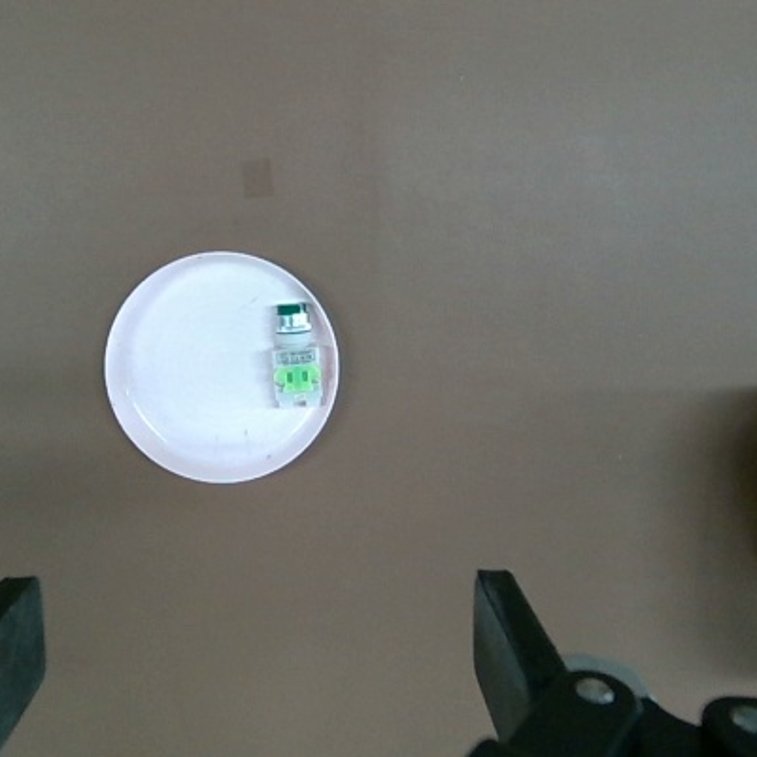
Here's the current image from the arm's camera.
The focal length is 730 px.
Q1. How far off is the small green-and-white switch from whoever took this picture?
[1] 57.2 cm
[2] 97.5 cm
A1. 1

Q2. How far off is the white plate from whoever took this picture?
[1] 155.2 cm
[2] 250.9 cm
[3] 96.0 cm
[4] 59.4 cm
A2. 4

Q3. the white plate, width
[1] 11.8 cm
[2] 18.6 cm
A3. 2

